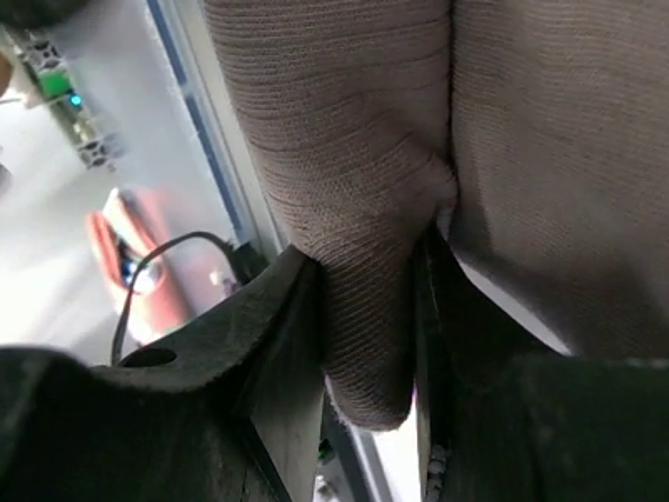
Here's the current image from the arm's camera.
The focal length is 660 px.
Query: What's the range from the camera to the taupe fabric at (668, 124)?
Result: about 80 millimetres
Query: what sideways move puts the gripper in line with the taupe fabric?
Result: 39 millimetres right
